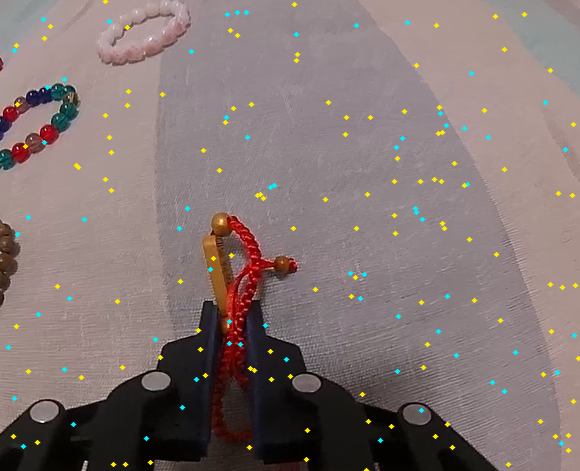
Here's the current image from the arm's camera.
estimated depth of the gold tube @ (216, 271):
12.0 cm
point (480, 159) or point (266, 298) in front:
point (266, 298)
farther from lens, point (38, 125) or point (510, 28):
point (510, 28)
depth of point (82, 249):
12.9 cm
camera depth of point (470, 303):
12.7 cm
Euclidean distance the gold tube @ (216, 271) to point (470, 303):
9.8 cm
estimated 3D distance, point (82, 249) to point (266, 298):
7.8 cm
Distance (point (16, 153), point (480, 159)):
24.2 cm
